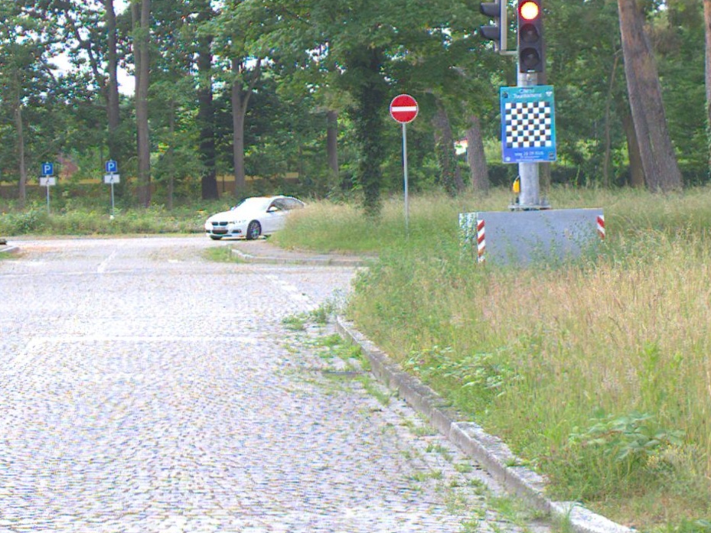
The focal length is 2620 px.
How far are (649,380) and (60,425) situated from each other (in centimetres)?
474

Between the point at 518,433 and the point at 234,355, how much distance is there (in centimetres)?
844

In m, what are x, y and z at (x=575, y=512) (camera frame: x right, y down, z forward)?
(1.03, 1.14, 12.35)

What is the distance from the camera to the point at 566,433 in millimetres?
14253

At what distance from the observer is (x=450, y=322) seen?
21.1 m

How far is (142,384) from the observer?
19.9 m

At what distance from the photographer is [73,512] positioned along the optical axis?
12319 millimetres

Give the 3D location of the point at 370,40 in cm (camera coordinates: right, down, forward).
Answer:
(32, -482, 5640)

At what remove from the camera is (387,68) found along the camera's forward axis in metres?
59.7

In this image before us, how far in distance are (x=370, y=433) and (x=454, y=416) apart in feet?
4.03

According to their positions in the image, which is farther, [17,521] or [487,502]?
[487,502]

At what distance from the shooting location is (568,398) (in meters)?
14.8

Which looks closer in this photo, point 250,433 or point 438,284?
point 250,433

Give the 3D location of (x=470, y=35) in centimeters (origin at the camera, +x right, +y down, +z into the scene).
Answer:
(257, -515, 5893)

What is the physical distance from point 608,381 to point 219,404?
4.60 meters

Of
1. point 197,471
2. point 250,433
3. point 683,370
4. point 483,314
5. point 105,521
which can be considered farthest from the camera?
point 483,314

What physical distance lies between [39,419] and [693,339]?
4813 mm

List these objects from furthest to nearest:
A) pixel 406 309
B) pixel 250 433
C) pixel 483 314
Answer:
pixel 406 309 → pixel 483 314 → pixel 250 433

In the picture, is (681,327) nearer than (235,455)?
Yes

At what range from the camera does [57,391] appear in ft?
62.3

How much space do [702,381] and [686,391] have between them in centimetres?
22

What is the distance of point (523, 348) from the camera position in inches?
697

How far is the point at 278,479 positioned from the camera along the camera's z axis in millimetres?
13725
